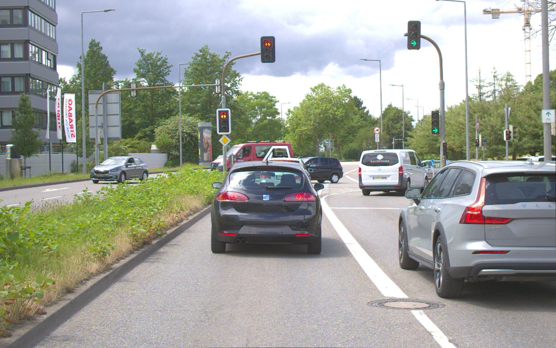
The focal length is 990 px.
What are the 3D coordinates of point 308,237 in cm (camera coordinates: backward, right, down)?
(-1455, 48, 97)

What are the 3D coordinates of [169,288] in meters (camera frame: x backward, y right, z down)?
(-11.53, -1.24, 1.36)

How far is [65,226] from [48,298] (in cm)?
617

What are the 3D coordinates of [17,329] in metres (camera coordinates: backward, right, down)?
(-7.84, -2.04, 1.24)

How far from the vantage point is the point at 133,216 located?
17177mm

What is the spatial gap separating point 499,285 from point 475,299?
0.67m

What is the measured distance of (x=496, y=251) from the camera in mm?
9489

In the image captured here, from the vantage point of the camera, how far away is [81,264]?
34.5 ft

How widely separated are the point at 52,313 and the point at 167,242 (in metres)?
7.44

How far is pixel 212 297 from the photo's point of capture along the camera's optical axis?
422 inches

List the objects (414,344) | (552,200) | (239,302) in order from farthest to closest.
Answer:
(552,200)
(239,302)
(414,344)

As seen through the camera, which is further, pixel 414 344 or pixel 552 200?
pixel 552 200

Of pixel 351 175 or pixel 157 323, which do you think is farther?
pixel 351 175

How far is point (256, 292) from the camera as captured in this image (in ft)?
36.7

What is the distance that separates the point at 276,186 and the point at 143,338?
700 cm

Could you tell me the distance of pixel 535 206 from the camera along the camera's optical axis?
1118 cm

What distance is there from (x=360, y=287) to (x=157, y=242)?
4.90 metres

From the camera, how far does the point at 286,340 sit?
838 cm

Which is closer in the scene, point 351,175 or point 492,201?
point 492,201

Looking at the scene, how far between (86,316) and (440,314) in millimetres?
3417

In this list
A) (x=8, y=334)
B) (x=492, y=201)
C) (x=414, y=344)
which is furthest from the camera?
(x=492, y=201)

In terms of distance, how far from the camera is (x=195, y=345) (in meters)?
8.07

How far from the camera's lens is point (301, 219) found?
14.8 metres
